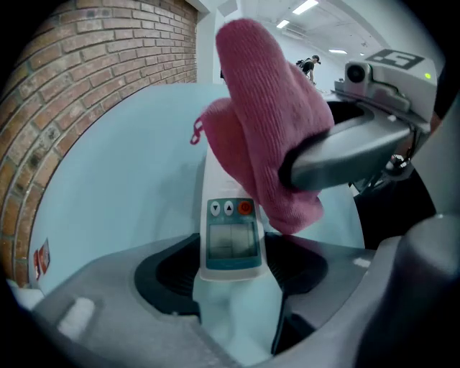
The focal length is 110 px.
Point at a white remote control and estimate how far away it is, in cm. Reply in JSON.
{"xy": [230, 233], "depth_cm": 6.6}
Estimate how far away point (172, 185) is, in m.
0.123
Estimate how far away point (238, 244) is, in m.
0.063
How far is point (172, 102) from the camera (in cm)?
25.1
